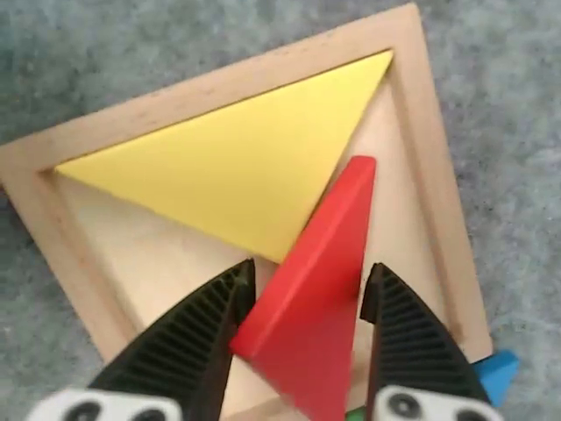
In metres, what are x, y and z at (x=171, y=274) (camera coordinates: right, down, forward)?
(-0.033, 0.022, 0.127)

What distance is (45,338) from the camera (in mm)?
127

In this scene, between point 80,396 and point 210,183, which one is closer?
point 80,396

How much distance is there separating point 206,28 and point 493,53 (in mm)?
88

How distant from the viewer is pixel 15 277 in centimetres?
12.1

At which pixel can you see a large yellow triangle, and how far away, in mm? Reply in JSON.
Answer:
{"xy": [229, 167], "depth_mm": 114}

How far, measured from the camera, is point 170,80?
11.5cm

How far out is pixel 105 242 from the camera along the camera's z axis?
0.12 meters

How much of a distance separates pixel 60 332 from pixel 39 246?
0.03 meters

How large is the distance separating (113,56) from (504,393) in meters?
0.17

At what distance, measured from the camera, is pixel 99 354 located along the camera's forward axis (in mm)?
132

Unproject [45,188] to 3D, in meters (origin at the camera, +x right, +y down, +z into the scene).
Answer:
(-0.063, -0.005, 0.110)

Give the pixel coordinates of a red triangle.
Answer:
(316, 317)

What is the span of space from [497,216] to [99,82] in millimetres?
133

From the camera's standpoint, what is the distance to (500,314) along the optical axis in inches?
5.81

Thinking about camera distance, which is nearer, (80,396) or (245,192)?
(80,396)

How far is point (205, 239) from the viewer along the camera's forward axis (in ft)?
0.41

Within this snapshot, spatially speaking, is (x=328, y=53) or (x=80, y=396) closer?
(x=80, y=396)

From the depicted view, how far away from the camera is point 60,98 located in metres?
0.11
